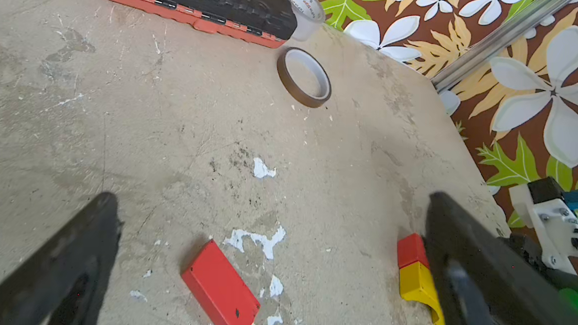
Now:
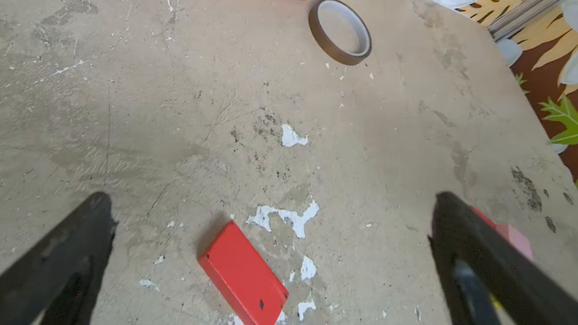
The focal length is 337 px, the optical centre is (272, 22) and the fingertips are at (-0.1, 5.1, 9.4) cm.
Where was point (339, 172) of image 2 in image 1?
[302, 201]
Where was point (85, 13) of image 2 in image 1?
[84, 52]
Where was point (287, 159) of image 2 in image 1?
[258, 188]
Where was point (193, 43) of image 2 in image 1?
[177, 83]
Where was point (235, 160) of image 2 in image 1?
[214, 188]
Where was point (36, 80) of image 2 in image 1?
[42, 110]
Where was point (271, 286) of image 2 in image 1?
[246, 297]
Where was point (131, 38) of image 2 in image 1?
[124, 76]
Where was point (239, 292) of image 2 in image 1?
[217, 301]
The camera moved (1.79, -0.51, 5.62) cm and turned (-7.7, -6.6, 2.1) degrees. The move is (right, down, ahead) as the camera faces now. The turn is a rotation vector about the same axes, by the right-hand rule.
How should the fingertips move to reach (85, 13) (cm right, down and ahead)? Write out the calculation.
Match in image 1: (84, 52)
Lens distortion: small
With the camera's turn undone = (84, 52) rotated by (7.7, 6.6, -2.1) degrees = (133, 12)
Parallax in x = 133 − 85 = 48 px
Pixels from centre = 133 − 272 = -139 px
Depth = (focal length × move right − pixels from centre × move ahead) ÷ parallax = (337 × 1.79 − (-139) × 5.62) ÷ 48 = (603.23 − (-781.18)) ÷ 48 = 1384.41 ÷ 48 = 28.8 cm
Right of the camera = (x − centre x) × depth ÷ focal length = (85 − 272) × 28.8 ÷ 337 = -16.0 cm
Down from the camera = (y − centre y) × depth ÷ focal length = (13 − 22) × 28.8 ÷ 337 = -0.8 cm
Offset = (right, down, depth) − fingertips = (-16.0, -0.8, 28.8) − (-0.1, 5.1, 9.4) = (-15.9, -5.9, 19.4) cm
Between the fingers? no
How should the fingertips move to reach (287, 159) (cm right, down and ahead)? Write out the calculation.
Match in image 1: (258, 188)
Lens distortion: small, but non-square pixels can throw off triangulation
Depth by eye ≈ 30.6 cm
Right of the camera ≈ 1.4 cm
Down from the camera ≈ 11.6 cm
Offset = (right, down, depth) − fingertips = (1.4, 11.6, 30.6) − (-0.1, 5.1, 9.4) = (1.5, 6.5, 21.2) cm
Between the fingers? no
